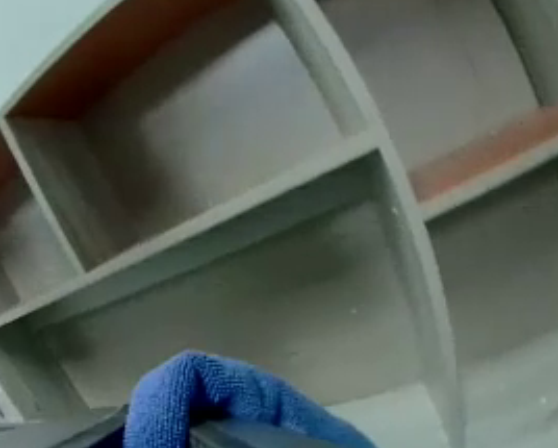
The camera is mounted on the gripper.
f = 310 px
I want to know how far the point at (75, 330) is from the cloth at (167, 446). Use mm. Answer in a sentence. The direct distance between the point at (75, 330) and the cloth at (167, 446) works out to 518 mm.
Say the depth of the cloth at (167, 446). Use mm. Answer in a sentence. From the lens, the cloth at (167, 446) is about 74 mm away.
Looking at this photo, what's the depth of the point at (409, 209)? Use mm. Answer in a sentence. In camera coordinates, the point at (409, 209) has a depth of 256 mm.
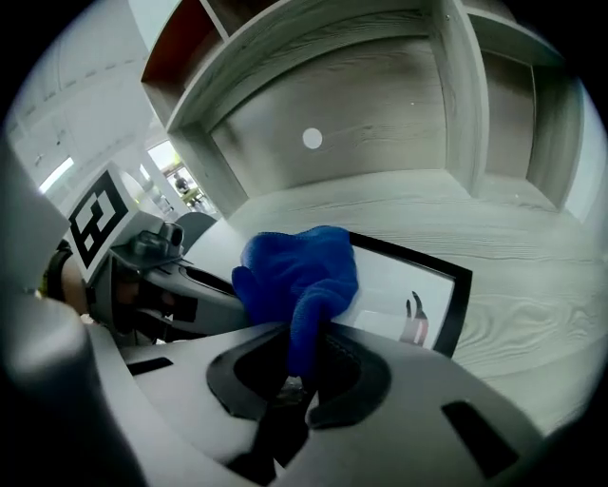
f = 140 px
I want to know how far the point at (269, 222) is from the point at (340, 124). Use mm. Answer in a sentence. The direct distance between the point at (269, 222) and the point at (340, 124) works out to 271 mm.
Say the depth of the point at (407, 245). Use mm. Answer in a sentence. From the lens, the point at (407, 245) is about 145 mm away.
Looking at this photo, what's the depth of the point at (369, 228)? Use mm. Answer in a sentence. In camera coordinates, the point at (369, 228) has a depth of 187 mm.
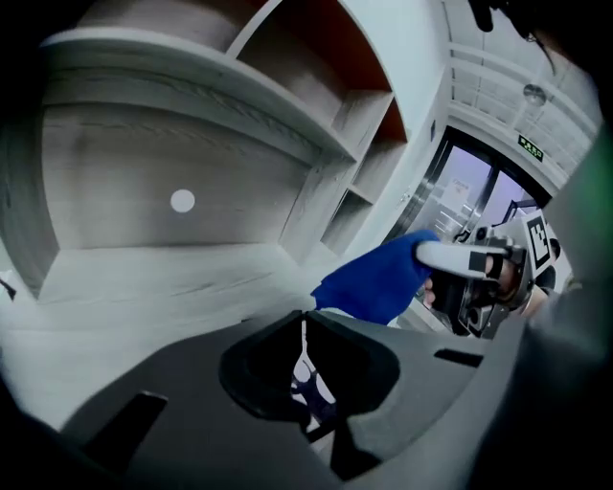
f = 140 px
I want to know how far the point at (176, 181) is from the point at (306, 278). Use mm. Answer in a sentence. The direct distance between the point at (176, 181) and the point at (306, 278) works out to 386 mm.
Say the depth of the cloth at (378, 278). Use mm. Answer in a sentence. From the lens, the cloth at (378, 278) is about 139 mm away.
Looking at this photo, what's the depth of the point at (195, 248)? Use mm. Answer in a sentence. In camera coordinates, the point at (195, 248) has a depth of 303 mm.
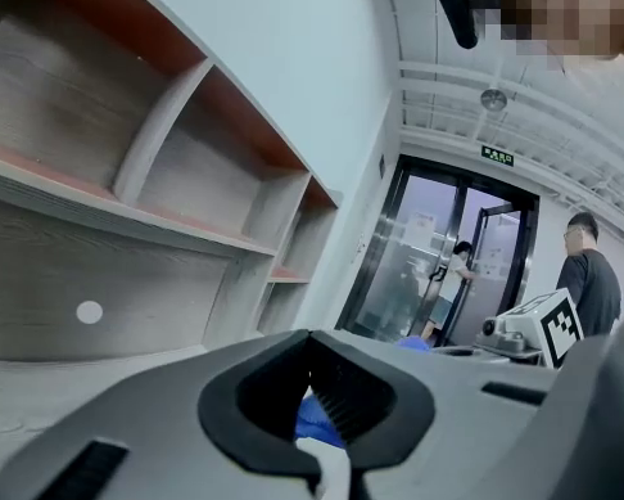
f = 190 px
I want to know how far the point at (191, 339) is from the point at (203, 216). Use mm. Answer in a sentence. The direct distance between the point at (191, 339) and the point at (203, 216) works out to 340 mm.
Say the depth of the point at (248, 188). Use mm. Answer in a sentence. From the lens, the point at (248, 188) is about 463 mm away.
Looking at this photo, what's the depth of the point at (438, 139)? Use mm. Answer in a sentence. In camera coordinates, the point at (438, 139) has a depth of 1705 mm.
